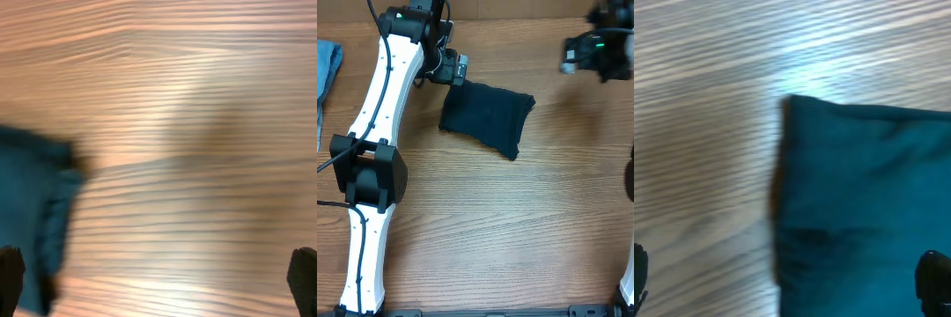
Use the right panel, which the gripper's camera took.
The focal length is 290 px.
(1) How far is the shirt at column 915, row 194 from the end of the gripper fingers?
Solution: 13.5 centimeters
